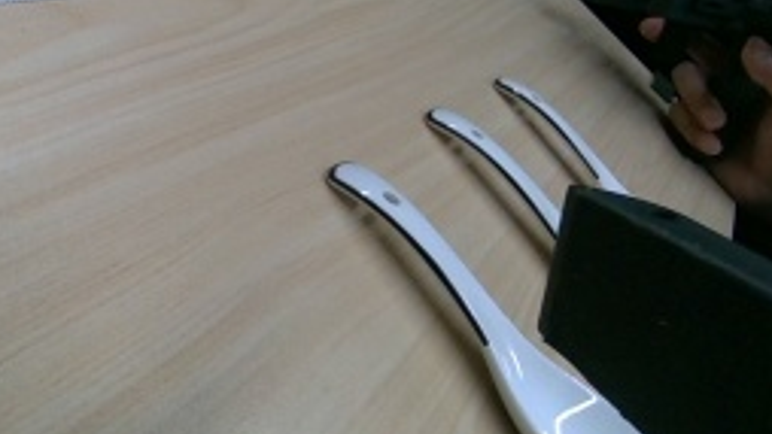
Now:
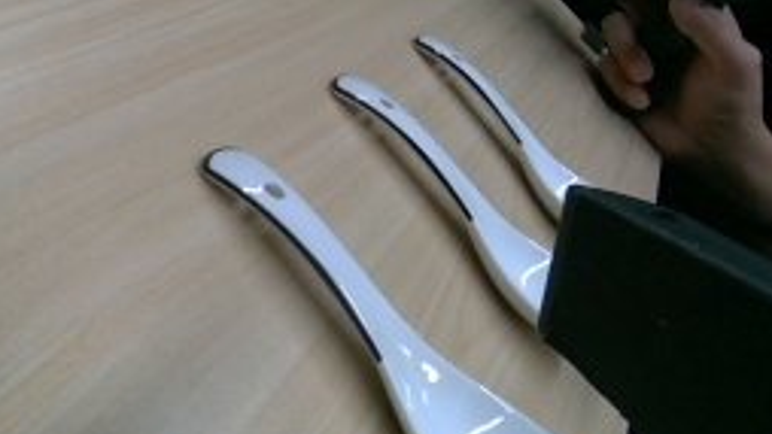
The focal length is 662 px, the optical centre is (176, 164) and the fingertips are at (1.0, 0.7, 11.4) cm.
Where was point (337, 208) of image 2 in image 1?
[440, 219]
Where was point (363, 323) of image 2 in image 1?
[470, 310]
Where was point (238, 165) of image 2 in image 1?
[358, 176]
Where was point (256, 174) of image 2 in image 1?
[374, 183]
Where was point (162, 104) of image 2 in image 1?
[293, 123]
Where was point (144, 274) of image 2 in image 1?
[290, 258]
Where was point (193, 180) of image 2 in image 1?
[321, 187]
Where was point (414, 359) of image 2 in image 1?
[514, 346]
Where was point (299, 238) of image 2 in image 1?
[413, 236]
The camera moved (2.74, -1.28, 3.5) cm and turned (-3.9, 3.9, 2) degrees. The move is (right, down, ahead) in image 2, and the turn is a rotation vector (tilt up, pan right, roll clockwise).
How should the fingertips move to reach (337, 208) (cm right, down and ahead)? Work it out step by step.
Match in image 1: (440, 219)
Lens distortion: small
Corrected for the turn = (440, 219) rotated by (3.9, -3.9, -2) degrees = (389, 165)
Disparity in x = 389 - 337 = 52 px
Pixels from centre = 389 - 176 = 213 px
Depth = (focal length * move right - pixels from centre * move ahead) / disparity = (662 * 2.74 - 213 * 3.5) / 52 = (1813.88 - 745.5) / 52 = 1068.38 / 52 = 20.5 cm
Right of the camera = (x - centre x) * depth / focal length = (337 - 176) * 20.5 / 662 = 5.0 cm
Down from the camera = (y - centre y) * depth / focal length = (208 - 164) * 20.5 / 662 = 1.4 cm
From the fingertips = (right, down, depth) - fingertips = (5.0, 1.4, 20.5) - (1.0, 0.7, 11.4) = (4.0, 0.7, 9.1) cm
Would closing now pinch that exact spot? no
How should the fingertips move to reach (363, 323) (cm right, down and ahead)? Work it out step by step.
Match in image 1: (470, 310)
Lens distortion: small
Corrected for the turn = (470, 310) rotated by (3.9, -3.9, -2) degrees = (418, 251)
Disparity in y = 251 - 323 = -72 px
Pixels from centre = 251 - 164 = 87 px
Depth = (focal length * move down - pixels from centre * move ahead) / disparity = (662 * (-1.28) - 87 * 3.5) / (-72) = (-847.36 - 304.5) / (-72) = -1151.86 / (-72) = 16.0 cm
Right of the camera = (x - centre x) * depth / focal length = (363 - 176) * 16.0 / 662 = 4.5 cm
Down from the camera = (y - centre y) * depth / focal length = (323 - 164) * 16.0 / 662 = 3.8 cm
From the fingertips = (right, down, depth) - fingertips = (4.5, 3.8, 16.0) - (1.0, 0.7, 11.4) = (3.5, 3.1, 4.6) cm
Would closing now pinch that exact spot? no
